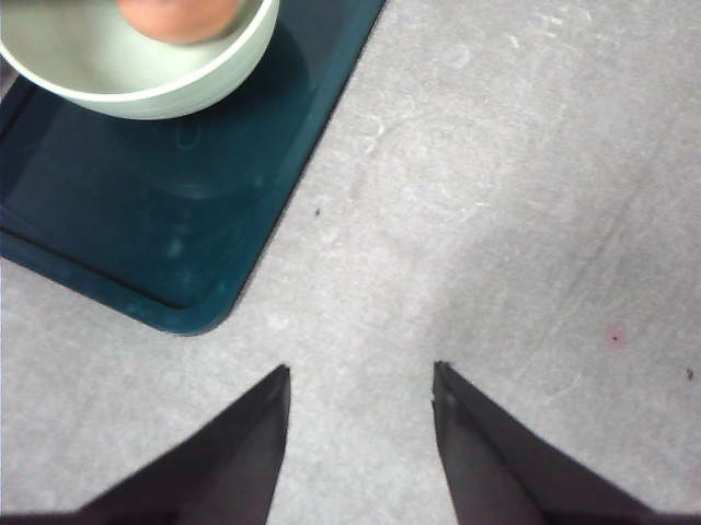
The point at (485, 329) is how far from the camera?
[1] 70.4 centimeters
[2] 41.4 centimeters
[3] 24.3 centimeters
3

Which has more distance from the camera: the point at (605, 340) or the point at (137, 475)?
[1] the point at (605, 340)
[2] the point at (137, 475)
1

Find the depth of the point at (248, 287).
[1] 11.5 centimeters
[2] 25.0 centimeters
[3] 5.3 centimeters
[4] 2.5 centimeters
2

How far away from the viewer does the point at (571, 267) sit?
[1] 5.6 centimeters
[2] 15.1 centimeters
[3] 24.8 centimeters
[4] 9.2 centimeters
3

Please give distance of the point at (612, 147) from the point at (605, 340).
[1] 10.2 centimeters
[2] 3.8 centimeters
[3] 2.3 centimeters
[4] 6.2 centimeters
1

